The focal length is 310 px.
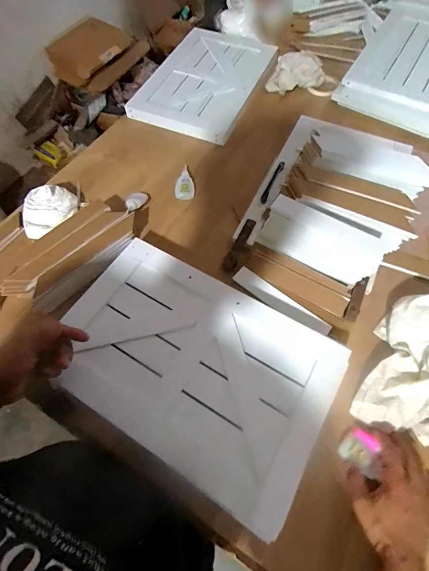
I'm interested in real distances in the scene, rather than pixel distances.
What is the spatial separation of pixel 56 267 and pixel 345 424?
532 mm

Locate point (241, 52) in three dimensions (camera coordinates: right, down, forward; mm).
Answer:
(77, -664, 893)

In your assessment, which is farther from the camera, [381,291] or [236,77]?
[236,77]

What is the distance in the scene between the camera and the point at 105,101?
1647mm

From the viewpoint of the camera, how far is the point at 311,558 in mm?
390

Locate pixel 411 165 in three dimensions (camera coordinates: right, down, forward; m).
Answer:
(0.388, -0.237, 0.619)

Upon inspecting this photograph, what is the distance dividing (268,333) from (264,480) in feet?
0.656

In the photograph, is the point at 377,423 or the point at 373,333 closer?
the point at 377,423

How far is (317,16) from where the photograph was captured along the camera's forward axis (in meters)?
0.949

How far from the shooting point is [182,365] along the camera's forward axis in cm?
47.7

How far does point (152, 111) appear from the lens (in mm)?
748

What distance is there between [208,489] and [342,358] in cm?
26.5

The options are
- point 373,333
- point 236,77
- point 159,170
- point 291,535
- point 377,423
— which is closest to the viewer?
point 291,535

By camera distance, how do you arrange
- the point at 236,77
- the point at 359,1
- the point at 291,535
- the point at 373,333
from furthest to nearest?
1. the point at 359,1
2. the point at 236,77
3. the point at 373,333
4. the point at 291,535

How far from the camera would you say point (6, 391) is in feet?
1.297

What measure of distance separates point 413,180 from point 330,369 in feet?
1.362

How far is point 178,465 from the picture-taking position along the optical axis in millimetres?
429

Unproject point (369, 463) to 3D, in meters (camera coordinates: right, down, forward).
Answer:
(0.214, 0.246, 0.435)

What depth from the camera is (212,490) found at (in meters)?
0.414

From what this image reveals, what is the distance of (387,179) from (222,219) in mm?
331

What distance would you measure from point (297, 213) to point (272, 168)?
0.649ft

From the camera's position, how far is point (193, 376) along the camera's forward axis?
1.541ft

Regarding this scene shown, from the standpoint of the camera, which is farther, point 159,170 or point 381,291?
point 159,170
